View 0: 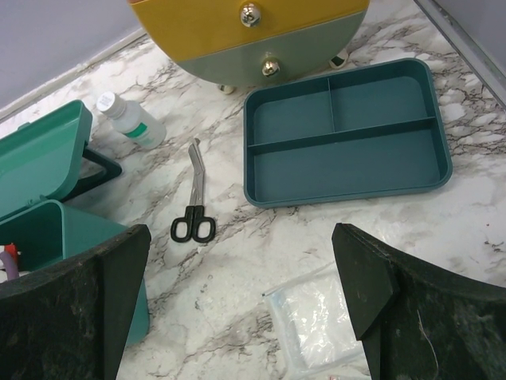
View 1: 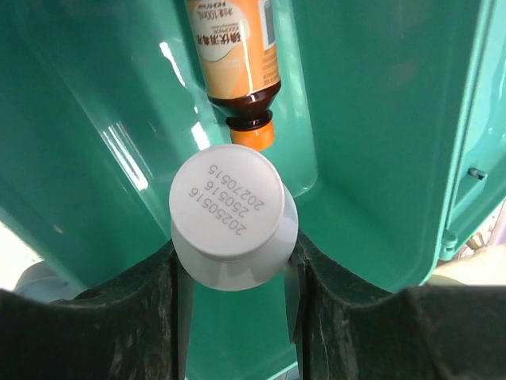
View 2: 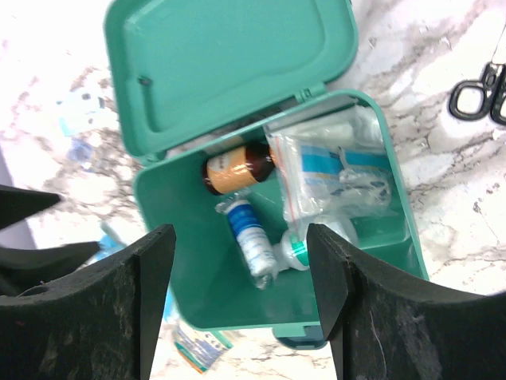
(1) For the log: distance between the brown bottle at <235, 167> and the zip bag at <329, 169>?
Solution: It comes to 3.9 inches.
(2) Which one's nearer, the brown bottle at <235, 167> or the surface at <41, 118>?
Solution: The brown bottle at <235, 167>, it seems.
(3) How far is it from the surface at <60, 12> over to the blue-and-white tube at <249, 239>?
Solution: I'd say 16.5 inches.
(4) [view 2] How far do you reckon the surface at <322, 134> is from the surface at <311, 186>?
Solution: Roughly 2.3 inches.
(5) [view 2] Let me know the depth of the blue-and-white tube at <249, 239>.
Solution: Approximately 12.8 inches.
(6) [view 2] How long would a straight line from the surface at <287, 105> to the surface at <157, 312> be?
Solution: About 6.1 inches apart.
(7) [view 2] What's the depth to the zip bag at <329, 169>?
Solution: Maybe 10.5 inches.
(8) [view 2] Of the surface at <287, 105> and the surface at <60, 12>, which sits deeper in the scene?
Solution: The surface at <60, 12> sits farther back.
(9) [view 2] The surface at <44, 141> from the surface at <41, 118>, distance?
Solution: It comes to 1.5 inches.
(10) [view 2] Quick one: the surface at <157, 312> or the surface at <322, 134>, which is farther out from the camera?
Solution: The surface at <322, 134> is further.
